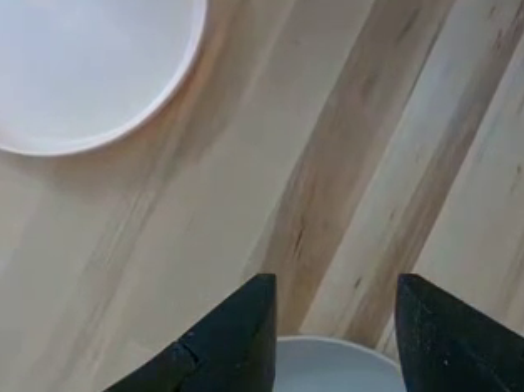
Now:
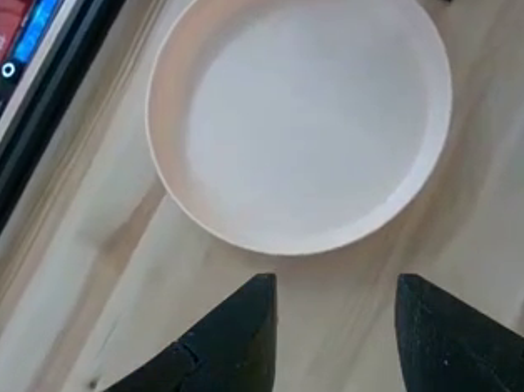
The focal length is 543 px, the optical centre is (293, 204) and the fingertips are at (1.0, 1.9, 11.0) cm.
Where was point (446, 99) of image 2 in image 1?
out of view
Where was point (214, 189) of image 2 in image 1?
out of view
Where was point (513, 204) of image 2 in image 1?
[275, 98]
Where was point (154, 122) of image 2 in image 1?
out of view
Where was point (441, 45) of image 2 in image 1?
out of view
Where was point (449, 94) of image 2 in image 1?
out of view
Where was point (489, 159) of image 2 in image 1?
[253, 57]
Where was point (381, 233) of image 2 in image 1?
[153, 123]
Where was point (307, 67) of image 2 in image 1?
out of view
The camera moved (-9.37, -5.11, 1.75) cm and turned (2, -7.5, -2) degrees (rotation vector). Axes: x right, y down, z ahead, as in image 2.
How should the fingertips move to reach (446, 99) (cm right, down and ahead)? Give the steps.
Same point in image 1: out of view, so can't triangulate
Estimated depth ≈ 31.1 cm
Right of the camera = (x − centre x) × depth / focal length = (446 − 293) × 31.1 / 543 = 8.8 cm
Down from the camera = (y − centre y) × depth / focal length = (99 − 204) × 31.1 / 543 = -6.0 cm
From the fingertips = (right, down, depth) − fingertips = (8.8, -6.0, 31.1) − (1.0, 1.9, 11.0) = (7.8, -7.9, 20.1) cm
Is that point where the fingertips would close? no
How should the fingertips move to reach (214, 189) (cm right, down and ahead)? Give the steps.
Same point in image 1: out of view, so can't triangulate
Estimated depth ≈ 34.6 cm
Right of the camera = (x − centre x) × depth / focal length = (214 − 293) × 34.6 / 543 = -5.0 cm
Down from the camera = (y − centre y) × depth / focal length = (189 − 204) × 34.6 / 543 = -1.0 cm
From the fingertips = (right, down, depth) − fingertips = (-5.0, -1.0, 34.6) − (1.0, 1.9, 11.0) = (-6.0, -2.9, 23.6) cm
Is that point where the fingertips would close? no
